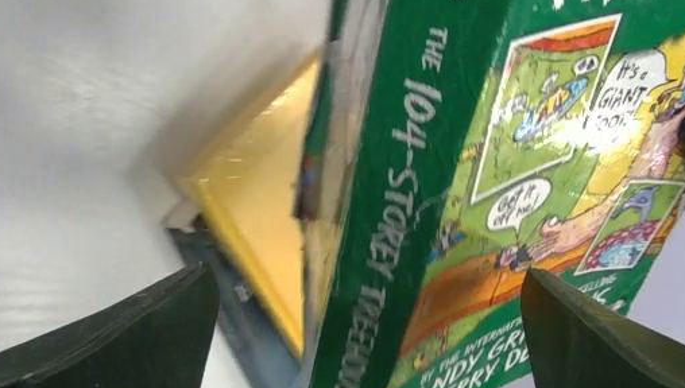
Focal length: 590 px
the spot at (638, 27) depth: 0.127 metres.
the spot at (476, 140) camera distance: 0.115 metres.
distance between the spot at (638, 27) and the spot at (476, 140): 0.049 metres.
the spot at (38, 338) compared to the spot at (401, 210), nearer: The spot at (38, 338).
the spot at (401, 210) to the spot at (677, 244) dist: 0.800 metres.
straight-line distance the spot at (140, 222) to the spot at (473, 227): 0.231 metres.
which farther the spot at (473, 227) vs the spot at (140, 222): The spot at (140, 222).
